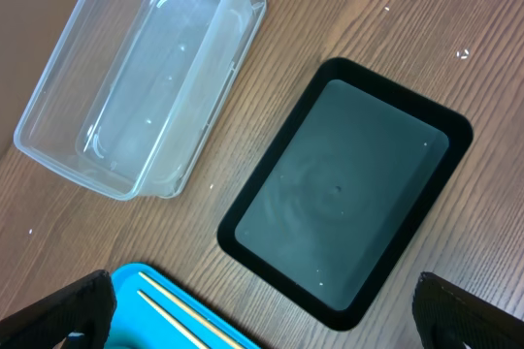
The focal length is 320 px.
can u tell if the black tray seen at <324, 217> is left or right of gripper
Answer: right
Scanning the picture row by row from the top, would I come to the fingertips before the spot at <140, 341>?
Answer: yes
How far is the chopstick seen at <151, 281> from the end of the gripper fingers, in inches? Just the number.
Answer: 14.5
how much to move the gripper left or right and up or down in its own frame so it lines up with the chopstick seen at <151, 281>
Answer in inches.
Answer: 5.8 left, 9.2 down
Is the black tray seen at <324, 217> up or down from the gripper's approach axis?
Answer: down
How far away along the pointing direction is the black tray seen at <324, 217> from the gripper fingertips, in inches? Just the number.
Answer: 10.1
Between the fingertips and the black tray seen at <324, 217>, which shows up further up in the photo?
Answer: the black tray seen at <324, 217>
